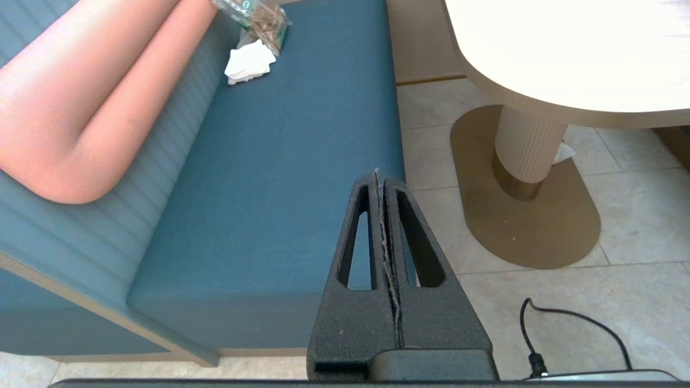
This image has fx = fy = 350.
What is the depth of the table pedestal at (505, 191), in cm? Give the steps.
True size ≈ 41.2 cm
Endpoints: (463, 207), (575, 167)
Size in the image = √((575 − 463)² + (207 − 167)²) = 119 px
Depth = focal length × true size / size in the image = 350 × 41.2 / 119 = 121.2 cm
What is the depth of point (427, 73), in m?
1.602
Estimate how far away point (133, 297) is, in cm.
63.8
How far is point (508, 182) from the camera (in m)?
1.145
